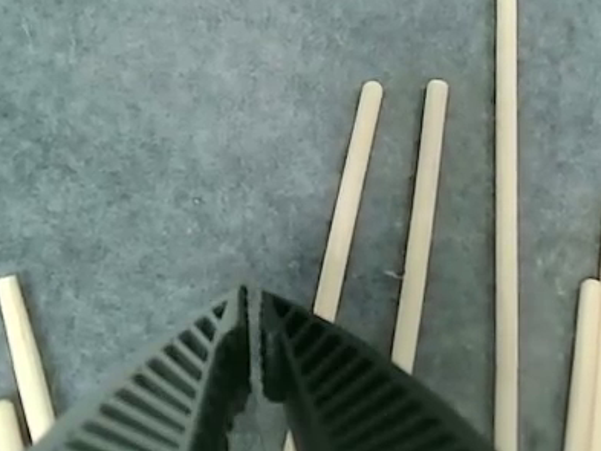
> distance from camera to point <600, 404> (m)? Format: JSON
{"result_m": 0.186}
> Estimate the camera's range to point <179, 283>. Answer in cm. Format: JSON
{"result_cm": 16.8}
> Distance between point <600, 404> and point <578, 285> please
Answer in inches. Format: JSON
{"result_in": 1.3}
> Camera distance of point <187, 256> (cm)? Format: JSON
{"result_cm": 16.9}
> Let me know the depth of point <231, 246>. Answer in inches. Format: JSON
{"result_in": 6.8}
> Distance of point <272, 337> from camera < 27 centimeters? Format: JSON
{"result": true}
